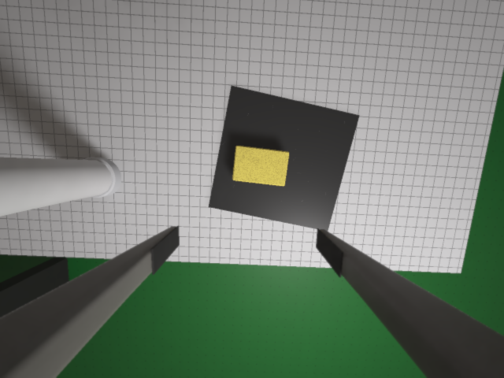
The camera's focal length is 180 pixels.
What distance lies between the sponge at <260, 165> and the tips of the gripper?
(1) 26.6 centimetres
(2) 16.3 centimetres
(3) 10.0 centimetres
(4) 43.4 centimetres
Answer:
1
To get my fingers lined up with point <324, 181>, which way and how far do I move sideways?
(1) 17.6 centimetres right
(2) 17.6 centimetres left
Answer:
1
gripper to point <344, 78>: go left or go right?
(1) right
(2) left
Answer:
1
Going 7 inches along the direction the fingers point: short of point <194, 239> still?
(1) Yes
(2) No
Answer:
1
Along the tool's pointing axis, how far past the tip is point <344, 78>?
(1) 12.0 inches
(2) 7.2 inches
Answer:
1
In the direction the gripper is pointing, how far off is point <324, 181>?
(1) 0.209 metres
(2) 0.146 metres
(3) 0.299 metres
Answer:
3
